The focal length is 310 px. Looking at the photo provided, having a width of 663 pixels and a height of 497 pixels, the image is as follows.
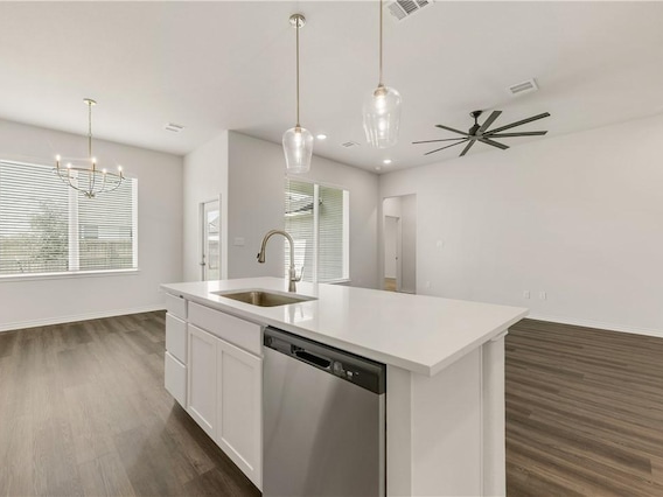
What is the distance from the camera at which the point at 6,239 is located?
4096mm

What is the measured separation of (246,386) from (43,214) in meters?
5.08

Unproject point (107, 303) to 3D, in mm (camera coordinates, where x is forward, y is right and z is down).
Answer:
(4965, -3798, 942)

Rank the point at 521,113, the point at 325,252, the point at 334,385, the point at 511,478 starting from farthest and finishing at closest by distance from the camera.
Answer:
the point at 325,252
the point at 521,113
the point at 511,478
the point at 334,385

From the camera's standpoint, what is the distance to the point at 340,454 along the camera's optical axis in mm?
1061

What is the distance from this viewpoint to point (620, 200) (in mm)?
4656

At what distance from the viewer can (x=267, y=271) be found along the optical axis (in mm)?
5041

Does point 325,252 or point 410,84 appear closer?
point 410,84

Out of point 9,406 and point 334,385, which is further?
point 9,406

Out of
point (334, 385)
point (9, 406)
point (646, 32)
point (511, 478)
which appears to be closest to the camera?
point (334, 385)

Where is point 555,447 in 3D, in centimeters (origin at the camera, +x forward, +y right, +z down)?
(193, 135, 121)

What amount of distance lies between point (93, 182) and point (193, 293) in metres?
3.96

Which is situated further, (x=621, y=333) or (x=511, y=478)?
(x=621, y=333)

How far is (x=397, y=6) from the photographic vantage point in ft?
7.34

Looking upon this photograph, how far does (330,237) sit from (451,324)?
543 cm

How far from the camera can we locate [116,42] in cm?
254

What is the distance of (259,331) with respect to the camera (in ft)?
4.56

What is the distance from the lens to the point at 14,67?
9.30 ft

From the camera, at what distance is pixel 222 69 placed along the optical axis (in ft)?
9.86

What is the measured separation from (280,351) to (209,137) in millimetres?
4588

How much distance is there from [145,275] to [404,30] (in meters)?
5.41

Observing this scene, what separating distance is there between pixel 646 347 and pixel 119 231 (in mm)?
7759

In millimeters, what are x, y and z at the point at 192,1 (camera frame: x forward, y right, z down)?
(2156, -1015, -1786)
